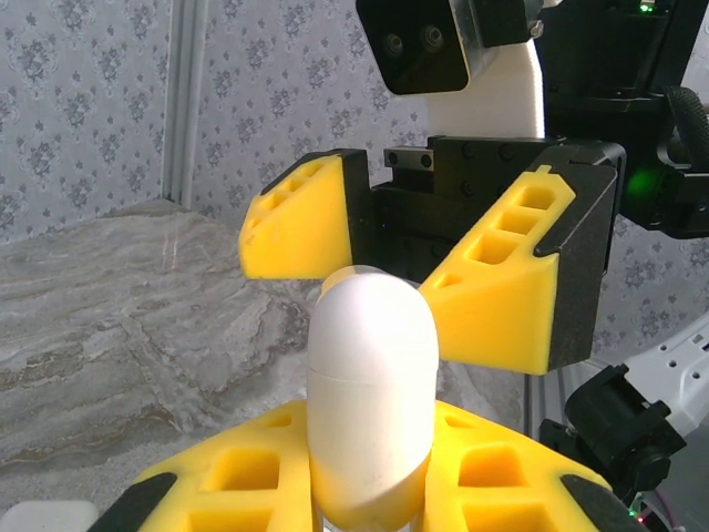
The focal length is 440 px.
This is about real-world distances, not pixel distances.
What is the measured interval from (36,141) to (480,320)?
700 mm

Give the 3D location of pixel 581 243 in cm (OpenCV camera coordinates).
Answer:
(5.7, -0.6, 11.1)

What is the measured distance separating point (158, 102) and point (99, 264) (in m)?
0.338

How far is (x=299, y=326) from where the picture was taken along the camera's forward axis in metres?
0.593

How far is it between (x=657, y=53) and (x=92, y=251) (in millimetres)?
673

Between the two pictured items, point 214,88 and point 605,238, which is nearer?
point 605,238

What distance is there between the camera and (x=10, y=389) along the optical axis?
39.6cm

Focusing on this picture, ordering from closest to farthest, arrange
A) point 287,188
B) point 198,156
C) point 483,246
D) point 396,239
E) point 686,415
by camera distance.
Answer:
point 483,246 → point 287,188 → point 396,239 → point 686,415 → point 198,156

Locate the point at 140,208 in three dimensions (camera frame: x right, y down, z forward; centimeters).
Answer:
(-38.8, -10.2, 76.2)

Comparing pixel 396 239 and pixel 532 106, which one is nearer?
pixel 532 106

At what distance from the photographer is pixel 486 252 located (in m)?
0.117

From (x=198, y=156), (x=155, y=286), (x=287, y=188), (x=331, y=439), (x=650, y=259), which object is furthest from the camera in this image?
(x=198, y=156)

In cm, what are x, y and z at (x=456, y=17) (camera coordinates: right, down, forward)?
(3.2, -8.2, 14.2)

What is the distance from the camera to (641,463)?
361mm

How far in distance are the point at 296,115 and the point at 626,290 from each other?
0.607 m

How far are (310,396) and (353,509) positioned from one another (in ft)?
0.058

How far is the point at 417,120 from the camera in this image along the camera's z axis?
68.4 centimetres

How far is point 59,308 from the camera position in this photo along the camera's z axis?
501mm

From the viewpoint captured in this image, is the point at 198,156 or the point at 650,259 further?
the point at 198,156

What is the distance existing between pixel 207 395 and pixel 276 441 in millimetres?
420

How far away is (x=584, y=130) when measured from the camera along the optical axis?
0.696 feet

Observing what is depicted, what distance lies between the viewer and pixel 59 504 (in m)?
0.306

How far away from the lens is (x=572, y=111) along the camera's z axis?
8.19 inches
